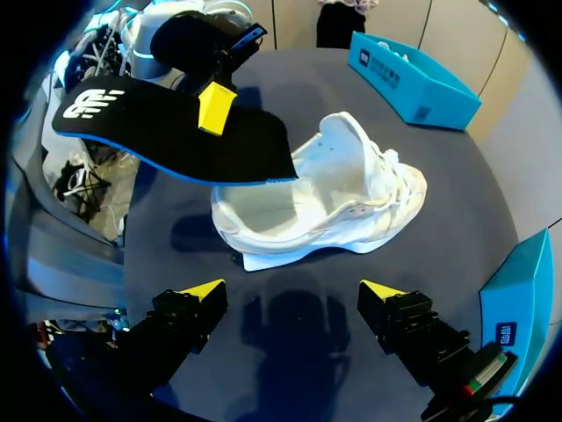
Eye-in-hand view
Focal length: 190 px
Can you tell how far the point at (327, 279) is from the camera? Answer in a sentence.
The z-distance from the camera to the point at (327, 279) is 8.9 in.
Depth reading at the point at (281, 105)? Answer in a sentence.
Seen from the camera, the point at (281, 105) lies at a depth of 14.2 in.
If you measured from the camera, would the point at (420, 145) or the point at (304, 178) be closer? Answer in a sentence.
In the depth comparison of the point at (420, 145) and the point at (304, 178), the closer one is the point at (304, 178).
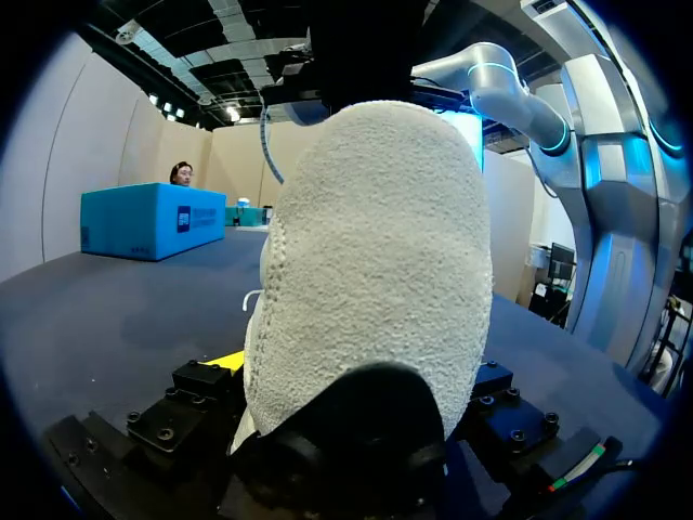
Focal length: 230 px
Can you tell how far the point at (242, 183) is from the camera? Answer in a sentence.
The z-distance from the camera to the point at (242, 183) is 89.8 in.
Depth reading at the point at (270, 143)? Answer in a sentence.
Seen from the camera, the point at (270, 143) lies at a depth of 86.0 in.
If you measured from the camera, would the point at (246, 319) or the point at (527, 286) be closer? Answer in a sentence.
In the depth comparison of the point at (246, 319) and the point at (527, 286), the closer one is the point at (246, 319).
